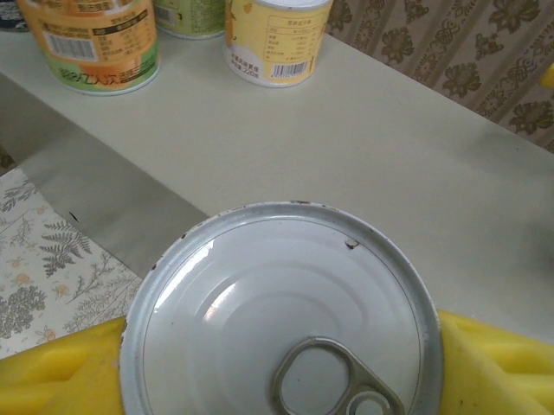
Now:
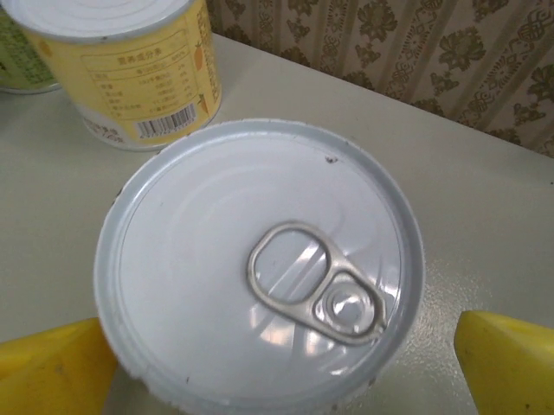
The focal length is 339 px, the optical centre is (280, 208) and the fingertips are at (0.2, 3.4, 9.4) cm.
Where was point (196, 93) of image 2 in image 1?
[312, 55]
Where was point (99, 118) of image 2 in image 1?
[252, 57]
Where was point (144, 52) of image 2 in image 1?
[303, 20]
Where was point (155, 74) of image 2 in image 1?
[301, 35]
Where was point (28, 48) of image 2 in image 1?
[204, 8]
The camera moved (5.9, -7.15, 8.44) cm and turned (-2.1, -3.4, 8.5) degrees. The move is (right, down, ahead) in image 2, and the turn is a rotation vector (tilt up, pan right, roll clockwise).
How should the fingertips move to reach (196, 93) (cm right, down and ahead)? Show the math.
Match in image 1: (312, 55)
Lens distortion: small
Corrected for the turn = (312, 55) rotated by (2.1, 3.4, -8.5) degrees = (309, 34)
Disparity in x = 309 - 196 = 113 px
Pixels from centre = 309 - 280 = 29 px
Depth = (focal length * move right - pixels from centre * move ahead) / disparity = (339 * 5.9 - 29 * 8.44) / 113 = (2000.1 - 244.76) / 113 = 1755.34 / 113 = 15.5 cm
Right of the camera = (x - centre x) * depth / focal length = (196 - 280) * 15.5 / 339 = -3.8 cm
Down from the camera = (y - centre y) * depth / focal length = (93 - 208) * 15.5 / 339 = -5.3 cm
Offset = (right, down, depth) - fingertips = (-3.8, -5.3, 15.5) - (0.2, 3.4, 9.4) = (-4.0, -8.7, 6.1) cm
Between the fingers? no
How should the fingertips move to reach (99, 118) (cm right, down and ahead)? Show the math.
Match in image 1: (252, 57)
Lens distortion: small
Corrected for the turn = (252, 57) rotated by (2.1, 3.4, -8.5) degrees = (249, 47)
Disparity in x = 249 - 99 = 150 px
Pixels from centre = 249 - 280 = -31 px
Depth = (focal length * move right - pixels from centre * move ahead) / disparity = (339 * 5.9 - (-31) * 8.44) / 150 = (2000.1 - (-261.64)) / 150 = 2261.74 / 150 = 15.1 cm
Right of the camera = (x - centre x) * depth / focal length = (99 - 280) * 15.1 / 339 = -8.1 cm
Down from the camera = (y - centre y) * depth / focal length = (118 - 208) * 15.1 / 339 = -4.0 cm
Offset = (right, down, depth) - fingertips = (-8.1, -4.0, 15.1) - (0.2, 3.4, 9.4) = (-8.3, -7.4, 5.7) cm
Between the fingers? no
